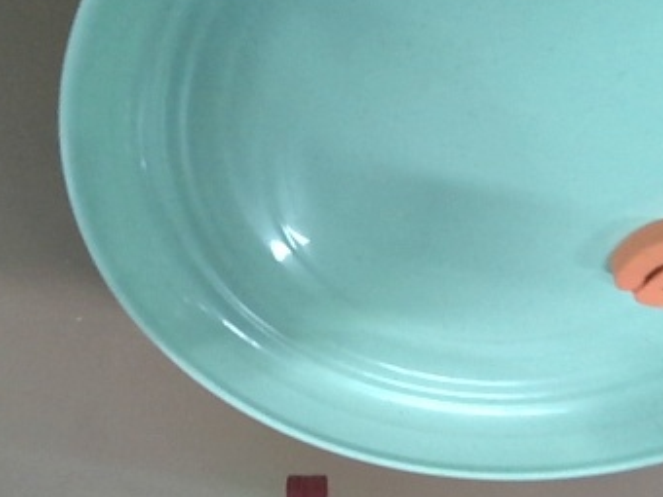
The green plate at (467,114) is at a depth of 17 centimeters.
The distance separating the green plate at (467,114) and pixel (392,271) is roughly 5 centimeters.
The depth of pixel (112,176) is 18 centimeters.
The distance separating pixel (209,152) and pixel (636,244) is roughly 11 centimeters.
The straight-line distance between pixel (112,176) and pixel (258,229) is 4 centimeters.
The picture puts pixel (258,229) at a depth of 20 centimeters.
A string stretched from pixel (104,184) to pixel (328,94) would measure 6 centimeters.
